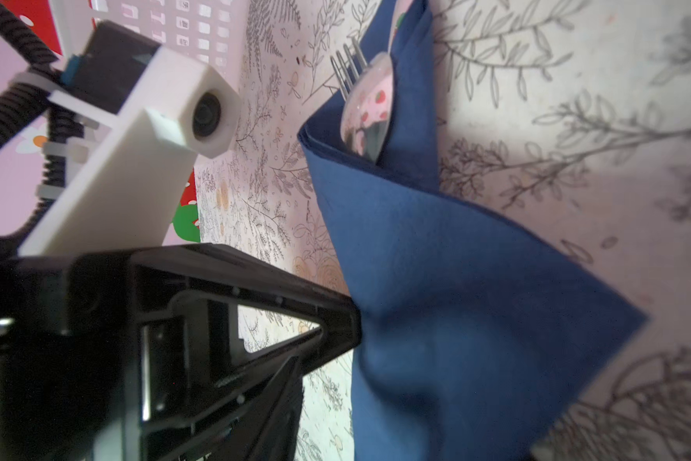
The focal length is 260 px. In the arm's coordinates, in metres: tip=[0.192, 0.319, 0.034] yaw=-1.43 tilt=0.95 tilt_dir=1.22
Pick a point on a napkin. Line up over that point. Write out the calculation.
Napkin: pixel (445, 370)
Where the gripper would land: (411, 347)
Gap right in the image: about 0.022 m
Gap up in the image: about 0.004 m
Image right, in the arm's axes = (cos(yaw), sin(yaw)) = (cos(-1.43), sin(-1.43)) = (0.140, -0.990)
Image up, in the arm's axes = (-sin(yaw), cos(yaw)) = (0.990, 0.140)
Move = gap right * image right + gap up * image up = 0.022 * (0.140, -0.990) + 0.004 * (0.990, 0.140) = (0.007, -0.021) m
Target = tip + move = (0.192, 0.319) + (0.007, -0.021) = (0.199, 0.298) m
Distance to move = sqrt(0.007^2 + (-0.021)^2) = 0.022 m
Lined up before moving (within 0.02 m)? 0.022 >= 0.02, so no
